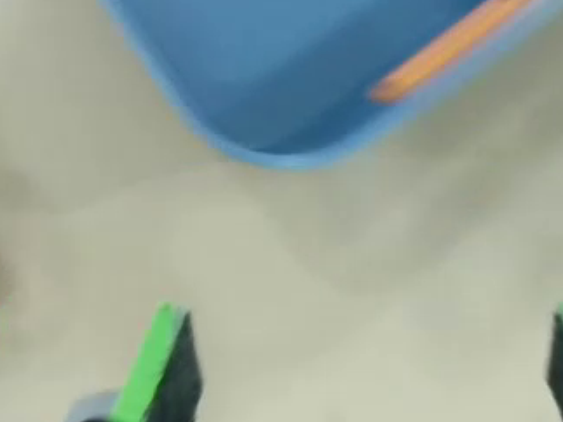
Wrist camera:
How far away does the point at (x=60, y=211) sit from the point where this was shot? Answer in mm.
269
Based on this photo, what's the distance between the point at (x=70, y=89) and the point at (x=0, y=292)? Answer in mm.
96
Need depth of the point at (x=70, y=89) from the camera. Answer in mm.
267
